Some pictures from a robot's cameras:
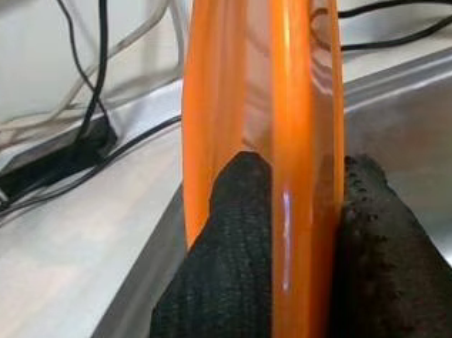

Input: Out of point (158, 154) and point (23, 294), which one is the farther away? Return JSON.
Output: {"estimate": "point (158, 154)"}
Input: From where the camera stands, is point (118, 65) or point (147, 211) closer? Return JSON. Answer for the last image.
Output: {"estimate": "point (147, 211)"}
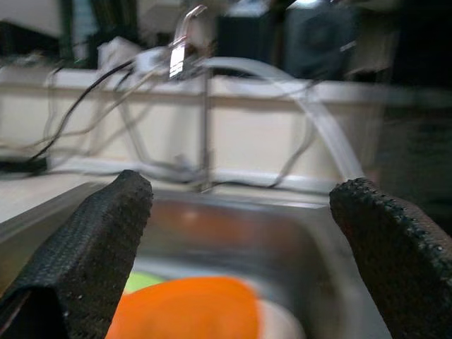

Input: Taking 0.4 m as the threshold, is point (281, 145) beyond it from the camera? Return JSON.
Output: {"estimate": true}
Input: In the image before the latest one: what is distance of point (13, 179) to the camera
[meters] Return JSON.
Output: {"estimate_m": 0.612}
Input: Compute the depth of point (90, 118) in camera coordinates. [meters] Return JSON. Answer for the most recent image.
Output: {"estimate_m": 0.637}
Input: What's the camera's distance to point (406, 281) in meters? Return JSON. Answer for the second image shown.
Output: {"estimate_m": 0.065}
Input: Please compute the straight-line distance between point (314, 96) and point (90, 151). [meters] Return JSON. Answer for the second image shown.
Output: {"estimate_m": 0.511}
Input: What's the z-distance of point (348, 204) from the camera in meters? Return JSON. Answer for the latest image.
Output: {"estimate_m": 0.089}
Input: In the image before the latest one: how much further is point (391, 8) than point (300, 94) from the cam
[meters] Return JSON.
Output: {"estimate_m": 0.404}
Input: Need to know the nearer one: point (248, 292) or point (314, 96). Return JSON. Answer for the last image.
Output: {"estimate": "point (248, 292)"}
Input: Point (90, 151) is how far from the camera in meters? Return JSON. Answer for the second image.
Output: {"estimate_m": 0.661}
